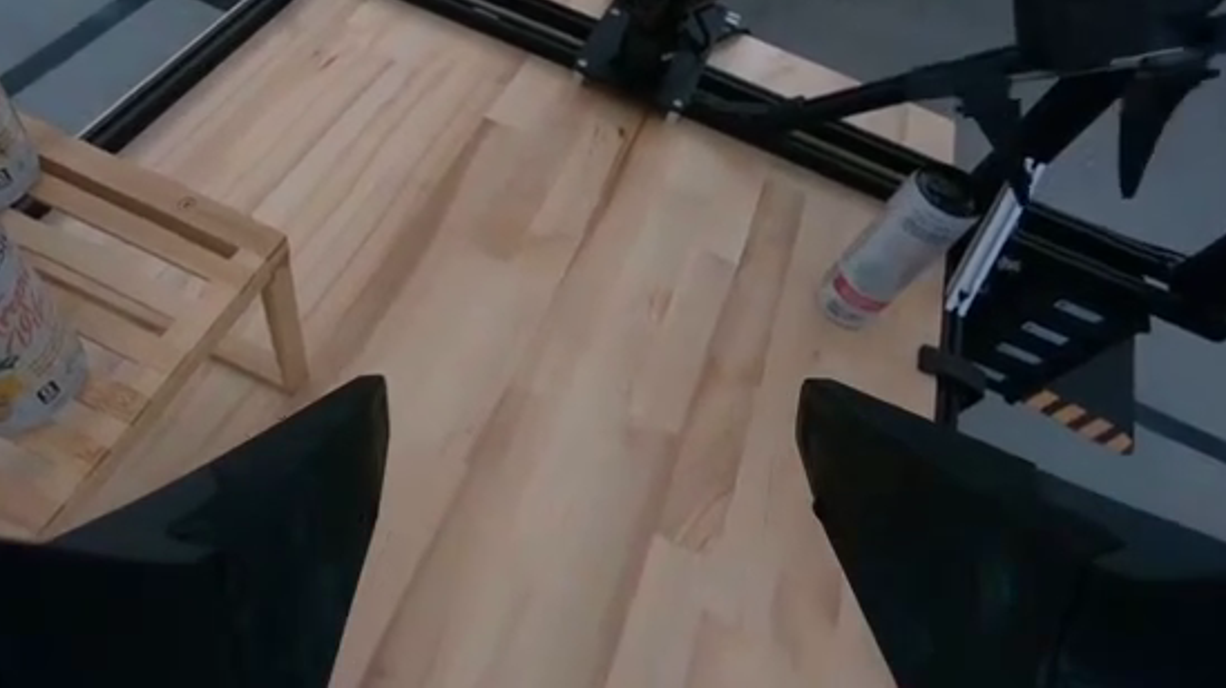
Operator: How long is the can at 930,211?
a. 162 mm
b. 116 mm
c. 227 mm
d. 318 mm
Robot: a. 162 mm
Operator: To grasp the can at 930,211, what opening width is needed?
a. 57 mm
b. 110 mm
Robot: a. 57 mm
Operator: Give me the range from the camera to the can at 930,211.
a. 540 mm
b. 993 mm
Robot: a. 540 mm
